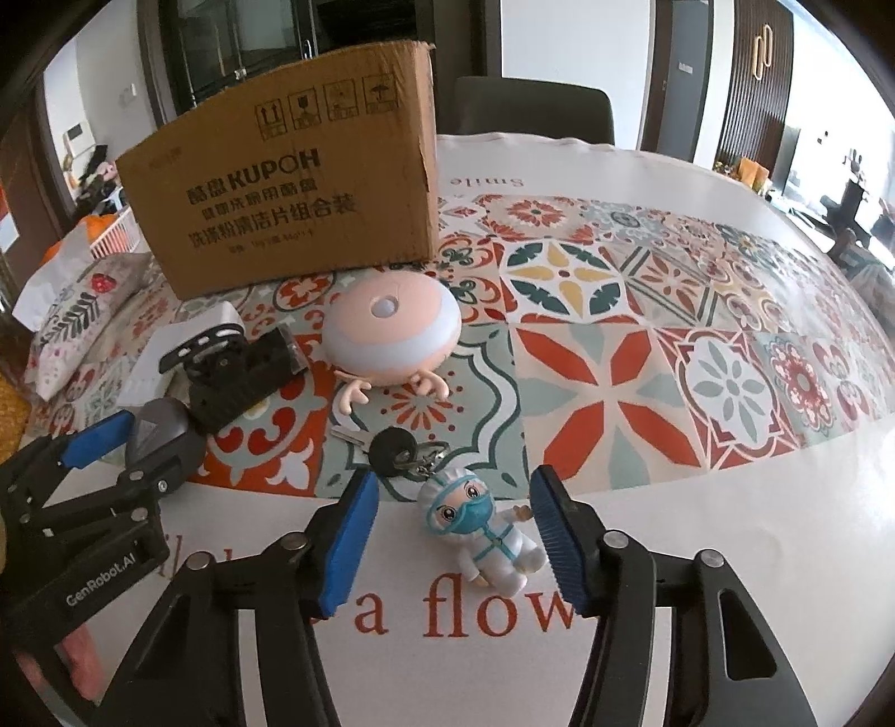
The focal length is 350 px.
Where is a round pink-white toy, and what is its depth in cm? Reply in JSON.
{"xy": [392, 326], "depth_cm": 14.7}
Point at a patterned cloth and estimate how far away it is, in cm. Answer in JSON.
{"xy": [632, 347], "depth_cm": 17.5}
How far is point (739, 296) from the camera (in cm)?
20.6
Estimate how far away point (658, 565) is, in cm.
6.4
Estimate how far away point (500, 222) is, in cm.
26.2
